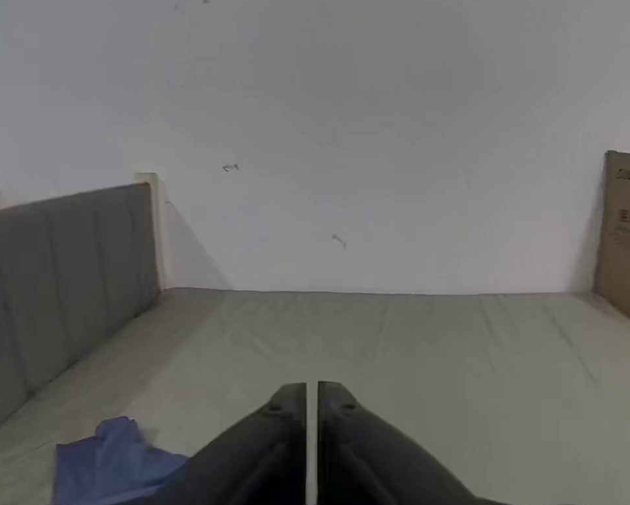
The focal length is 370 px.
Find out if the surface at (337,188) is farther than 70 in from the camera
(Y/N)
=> N
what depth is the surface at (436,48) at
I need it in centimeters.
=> 94.4 cm from the camera.
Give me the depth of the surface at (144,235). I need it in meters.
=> Close to 1.020 m.
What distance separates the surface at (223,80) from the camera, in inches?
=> Roughly 39.9 in from the viewpoint.
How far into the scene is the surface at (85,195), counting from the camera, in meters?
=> 0.753 m, roughly.
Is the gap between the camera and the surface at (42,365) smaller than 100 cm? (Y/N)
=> Y
